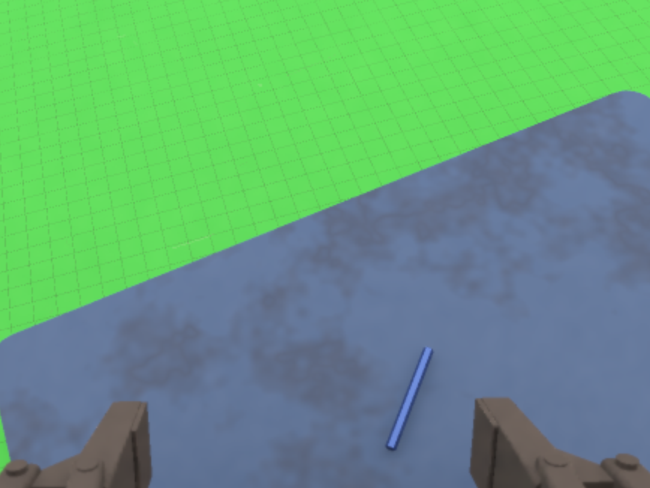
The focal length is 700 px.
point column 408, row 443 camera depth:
209 millimeters
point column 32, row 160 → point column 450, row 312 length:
178 millimeters
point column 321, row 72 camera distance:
307 millimeters
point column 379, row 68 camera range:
307 millimeters
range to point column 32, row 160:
283 millimeters
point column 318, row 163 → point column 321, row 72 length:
52 millimeters
